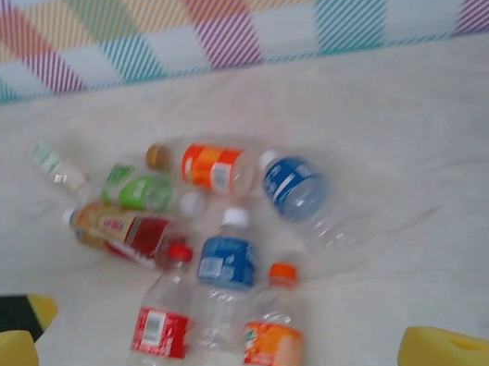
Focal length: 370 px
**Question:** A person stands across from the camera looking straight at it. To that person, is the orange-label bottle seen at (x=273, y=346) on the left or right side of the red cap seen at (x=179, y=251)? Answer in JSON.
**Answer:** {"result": "left"}

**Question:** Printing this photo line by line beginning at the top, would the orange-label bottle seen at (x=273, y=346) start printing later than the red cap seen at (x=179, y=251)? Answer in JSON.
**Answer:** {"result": "yes"}

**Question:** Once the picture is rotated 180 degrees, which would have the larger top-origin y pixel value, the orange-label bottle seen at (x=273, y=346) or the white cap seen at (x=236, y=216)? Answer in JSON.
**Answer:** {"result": "the white cap"}

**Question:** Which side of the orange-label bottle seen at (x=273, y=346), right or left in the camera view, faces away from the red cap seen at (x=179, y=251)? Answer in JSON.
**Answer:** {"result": "right"}

